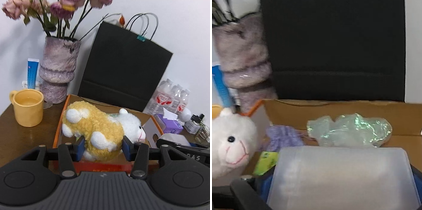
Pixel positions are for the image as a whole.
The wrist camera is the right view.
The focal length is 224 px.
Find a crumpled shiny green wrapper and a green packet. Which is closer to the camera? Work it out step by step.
Crumpled shiny green wrapper: at (350, 126), depth ≈ 30.6 cm
Green packet: at (265, 161), depth ≈ 34.7 cm
Compare the depths: 30.6 < 34.7
Closer: crumpled shiny green wrapper
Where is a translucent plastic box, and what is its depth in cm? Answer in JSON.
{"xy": [343, 185], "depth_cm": 10.8}
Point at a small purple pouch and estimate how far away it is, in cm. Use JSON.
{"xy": [283, 134], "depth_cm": 39.5}
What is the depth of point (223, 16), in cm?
37.5
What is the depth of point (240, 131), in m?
0.183
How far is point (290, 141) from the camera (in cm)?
39.0
